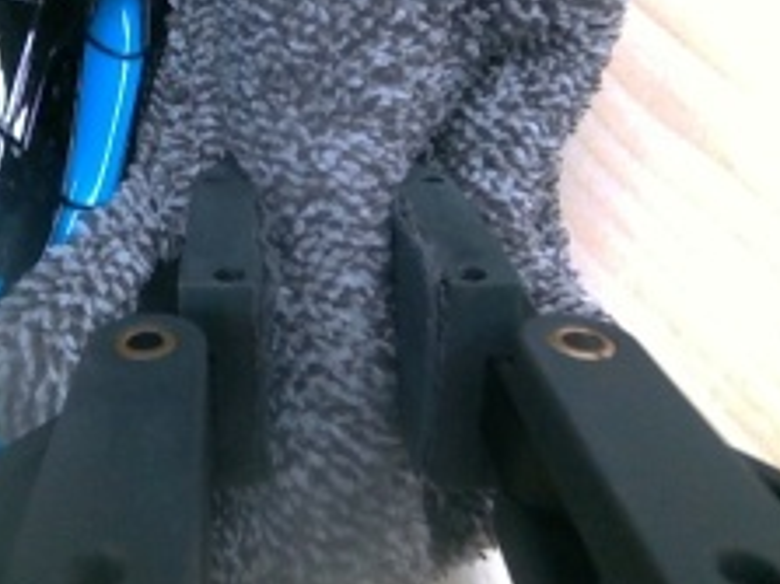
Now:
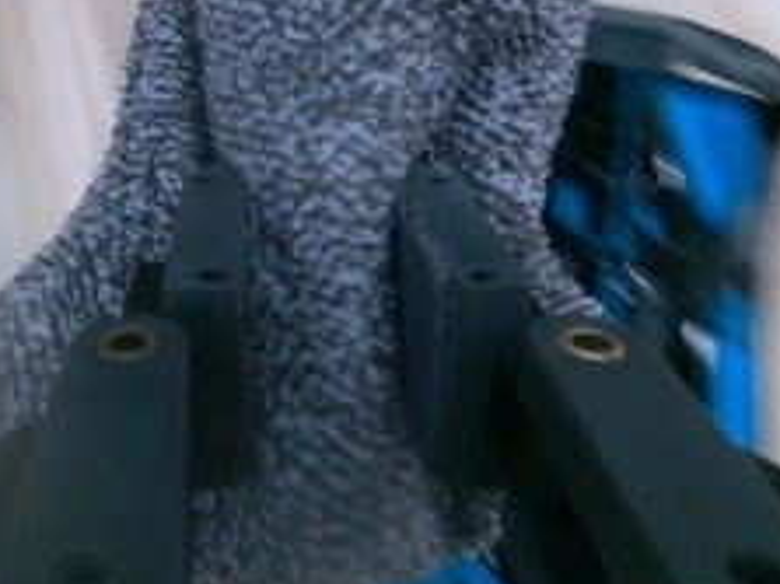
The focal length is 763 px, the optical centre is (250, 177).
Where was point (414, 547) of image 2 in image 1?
moved
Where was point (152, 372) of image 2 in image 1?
on the gripper
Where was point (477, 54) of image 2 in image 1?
moved
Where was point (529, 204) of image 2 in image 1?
on the gripper
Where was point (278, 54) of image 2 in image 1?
moved
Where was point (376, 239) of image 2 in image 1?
moved
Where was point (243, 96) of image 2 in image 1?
moved
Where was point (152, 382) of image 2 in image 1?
on the gripper
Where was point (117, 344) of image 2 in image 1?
on the gripper
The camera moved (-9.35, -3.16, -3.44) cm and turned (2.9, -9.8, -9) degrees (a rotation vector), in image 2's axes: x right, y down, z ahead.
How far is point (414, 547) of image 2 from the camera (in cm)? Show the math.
Match in image 1: it moved, so can't triangulate
Depth by eye ≈ 7.7 cm
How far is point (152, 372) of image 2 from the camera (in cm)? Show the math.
Match in image 1: it moves with the camera, so can't triangulate
Depth by eye ≈ 5.6 cm
